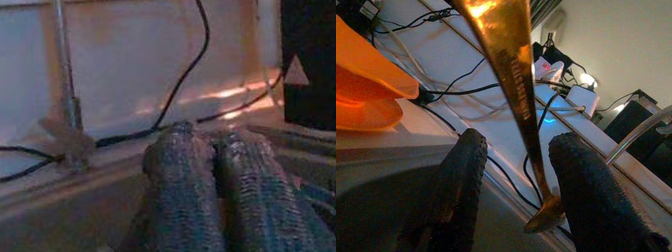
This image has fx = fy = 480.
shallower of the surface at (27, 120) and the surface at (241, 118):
the surface at (27, 120)
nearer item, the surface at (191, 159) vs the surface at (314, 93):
the surface at (191, 159)
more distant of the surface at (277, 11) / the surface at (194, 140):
the surface at (277, 11)
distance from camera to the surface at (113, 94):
641 mm
